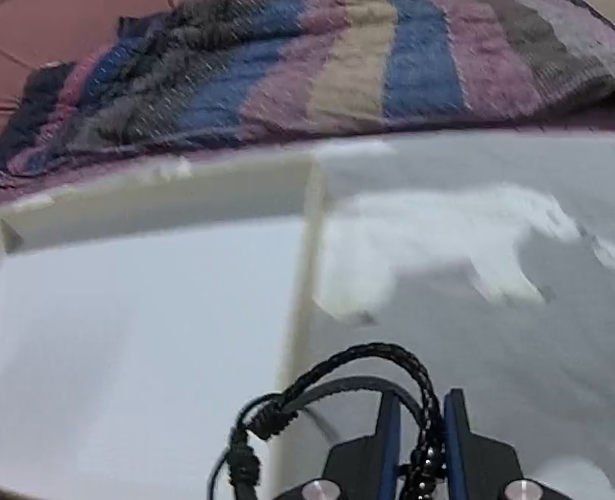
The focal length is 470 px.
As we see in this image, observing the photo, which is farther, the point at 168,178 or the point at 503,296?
the point at 168,178

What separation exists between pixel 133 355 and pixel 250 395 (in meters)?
0.086

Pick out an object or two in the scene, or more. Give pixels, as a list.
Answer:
- black braided bracelet (372, 364)
- white box (296, 270)

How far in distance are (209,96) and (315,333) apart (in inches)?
39.84

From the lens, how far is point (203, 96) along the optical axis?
1132 millimetres

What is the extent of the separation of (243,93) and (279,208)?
84.0 cm

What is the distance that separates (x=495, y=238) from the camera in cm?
26.7

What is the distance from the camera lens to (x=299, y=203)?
325mm

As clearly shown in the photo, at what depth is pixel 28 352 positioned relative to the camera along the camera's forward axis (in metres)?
0.290

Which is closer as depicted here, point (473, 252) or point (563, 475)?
point (563, 475)

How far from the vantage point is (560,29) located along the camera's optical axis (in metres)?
1.096

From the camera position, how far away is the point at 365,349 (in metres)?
0.129

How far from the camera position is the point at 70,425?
237mm

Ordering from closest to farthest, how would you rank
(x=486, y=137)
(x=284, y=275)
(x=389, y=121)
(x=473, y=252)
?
1. (x=473, y=252)
2. (x=284, y=275)
3. (x=486, y=137)
4. (x=389, y=121)

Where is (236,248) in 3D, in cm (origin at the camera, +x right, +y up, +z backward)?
(-4.8, 0.1, -31.1)

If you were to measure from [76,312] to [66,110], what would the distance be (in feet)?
4.514

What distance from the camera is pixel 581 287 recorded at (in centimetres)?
22.4

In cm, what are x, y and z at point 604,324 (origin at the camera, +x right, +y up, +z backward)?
(15.2, -3.8, -20.4)
